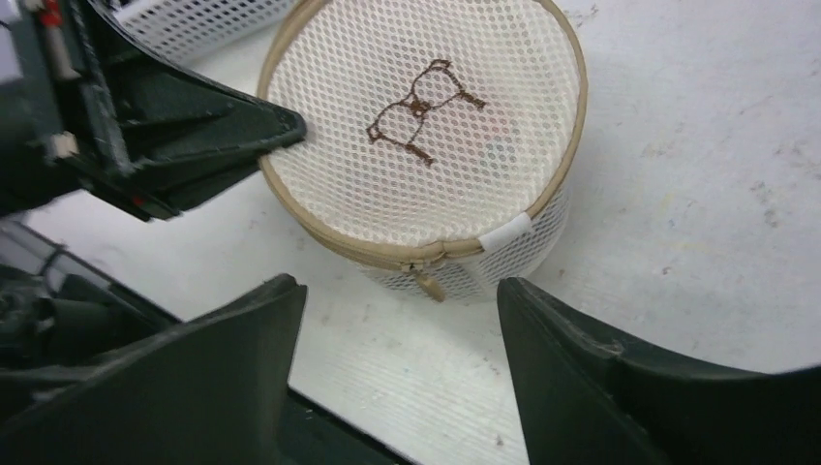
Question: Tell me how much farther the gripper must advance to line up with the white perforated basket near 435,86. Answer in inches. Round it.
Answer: The white perforated basket near 435,86 is 4 in ahead.

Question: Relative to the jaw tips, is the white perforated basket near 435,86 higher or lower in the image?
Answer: The white perforated basket near 435,86 is higher in the image.

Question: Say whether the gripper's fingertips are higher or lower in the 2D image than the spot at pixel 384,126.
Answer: In the 2D image, the gripper's fingertips appear lower than the spot at pixel 384,126.

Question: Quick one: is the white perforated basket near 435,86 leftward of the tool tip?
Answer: no

